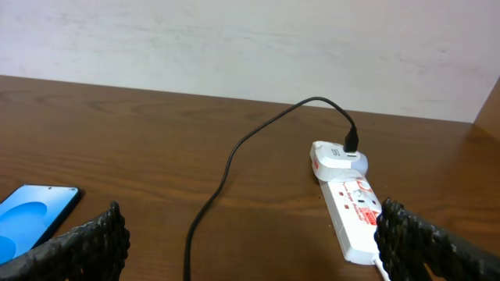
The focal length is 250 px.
1. Current distance from fingertips to the phone at column 37, row 207 (mm)? Reply in plain English.
My estimate: 304 millimeters.
